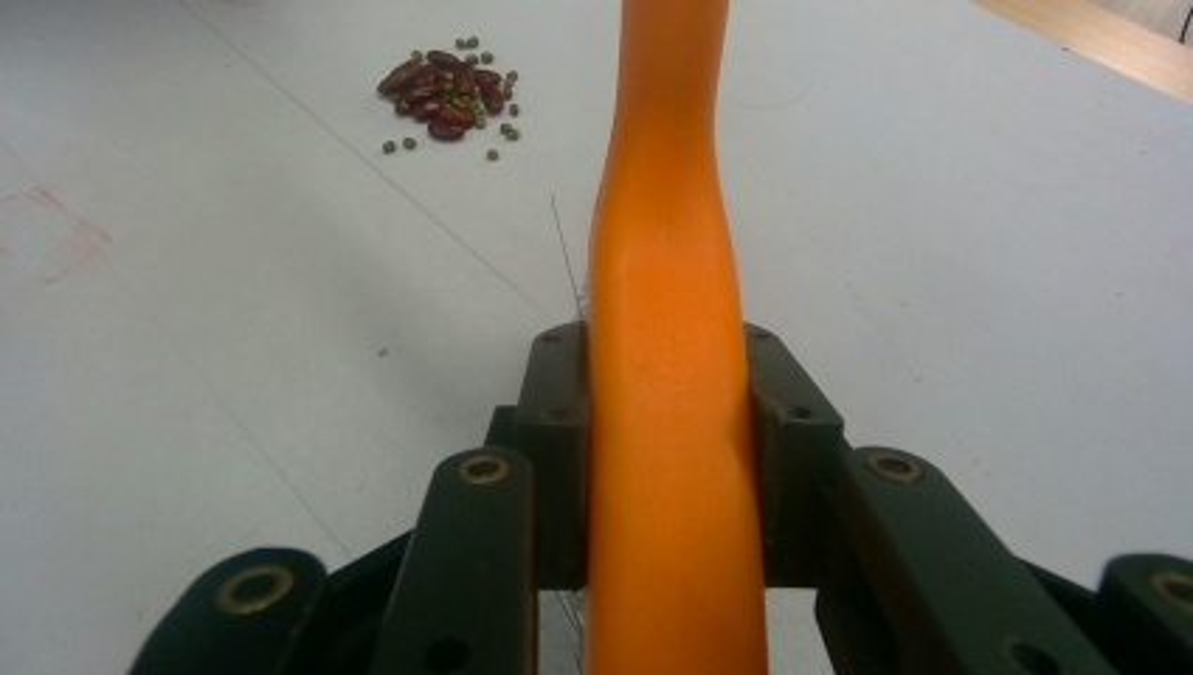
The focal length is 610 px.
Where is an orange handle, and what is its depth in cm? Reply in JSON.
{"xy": [676, 614], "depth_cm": 7.2}
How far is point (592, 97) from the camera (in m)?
0.265
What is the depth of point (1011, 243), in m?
0.239
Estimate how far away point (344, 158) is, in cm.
23.8
